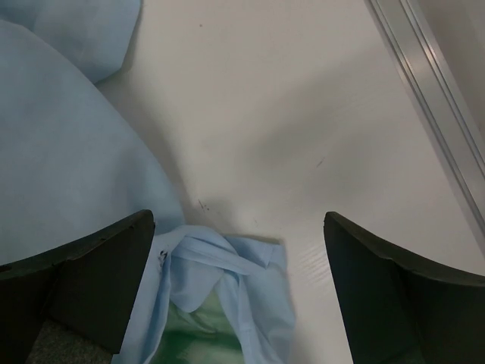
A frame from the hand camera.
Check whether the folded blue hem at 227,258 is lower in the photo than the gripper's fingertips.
Yes.
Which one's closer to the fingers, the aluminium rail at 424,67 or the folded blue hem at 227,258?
The folded blue hem.
